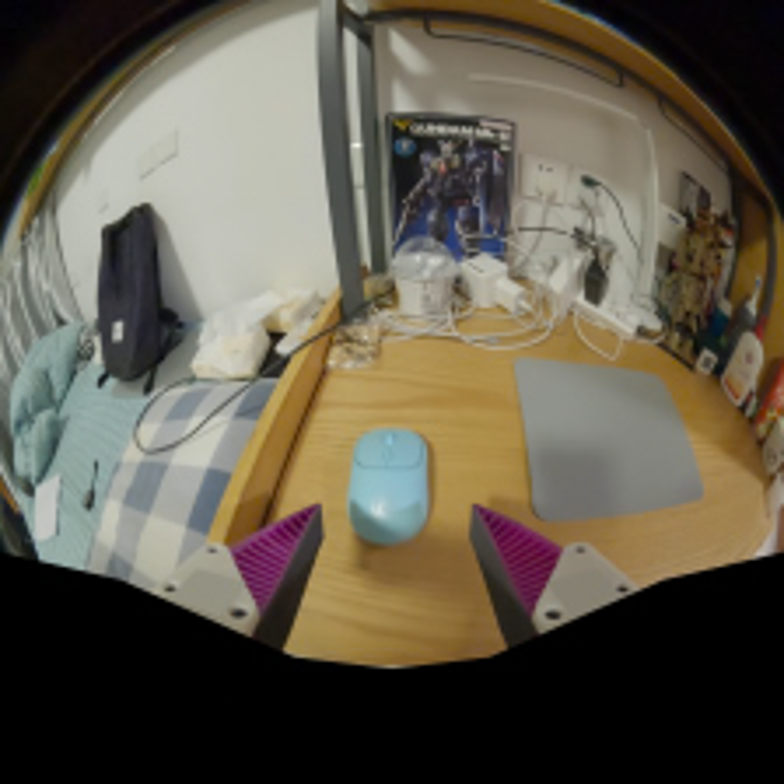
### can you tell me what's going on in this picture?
a gripper is held over a wooden desk with a computer mouse, a grey pad, a tangle of cables and a boxed robot model, next to a bed with a dark bag on it.

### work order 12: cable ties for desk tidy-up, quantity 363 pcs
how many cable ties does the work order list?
363 pcs

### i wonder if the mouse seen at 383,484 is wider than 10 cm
No

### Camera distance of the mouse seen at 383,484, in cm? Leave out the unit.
23.3

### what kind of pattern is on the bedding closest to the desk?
it has a blue and white checked pattern.

